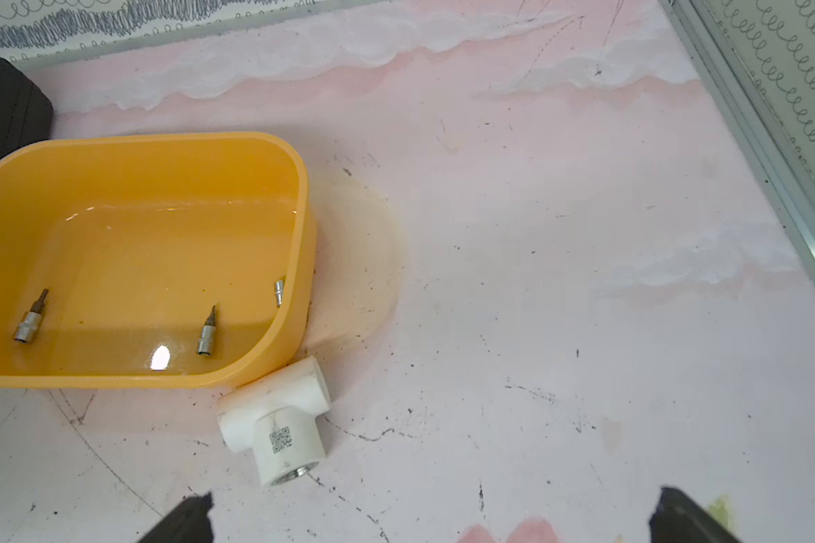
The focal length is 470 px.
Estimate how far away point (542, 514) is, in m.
0.269
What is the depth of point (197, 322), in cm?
33.4
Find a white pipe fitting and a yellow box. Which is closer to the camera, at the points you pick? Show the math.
White pipe fitting: at (273, 409), depth ≈ 27.1 cm
Yellow box: at (158, 227), depth ≈ 37.0 cm
Compare the depths: 27.1 < 37.0
Closer: white pipe fitting
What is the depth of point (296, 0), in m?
0.494
